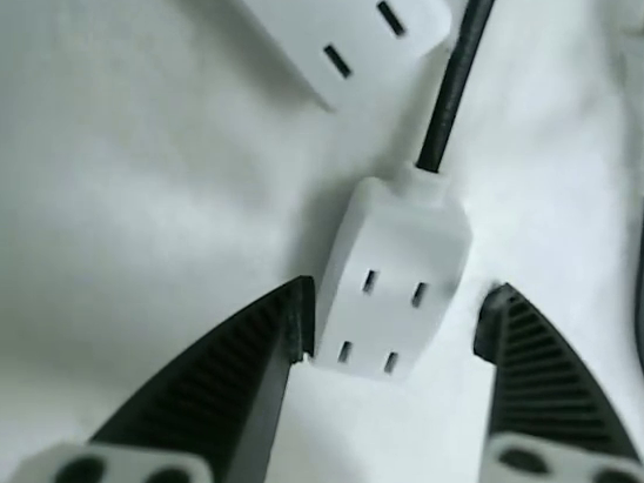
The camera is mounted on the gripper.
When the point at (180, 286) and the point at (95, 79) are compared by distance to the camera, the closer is the point at (95, 79).
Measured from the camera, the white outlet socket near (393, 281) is 13.0 centimetres away.
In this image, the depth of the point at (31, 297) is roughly 16.1 centimetres.
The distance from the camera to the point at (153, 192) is 14.1 centimetres.
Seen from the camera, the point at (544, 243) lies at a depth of 14.3 centimetres.
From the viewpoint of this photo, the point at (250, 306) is 12.1 centimetres away.
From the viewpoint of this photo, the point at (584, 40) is 11.6 centimetres away.
